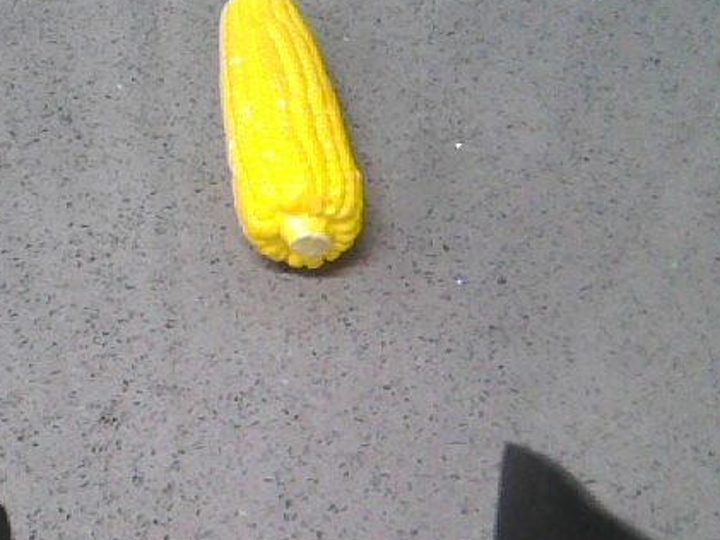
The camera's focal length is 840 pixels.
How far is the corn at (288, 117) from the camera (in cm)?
34.3
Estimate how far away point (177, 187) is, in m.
0.373
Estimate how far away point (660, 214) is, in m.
0.368
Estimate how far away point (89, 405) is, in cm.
30.9
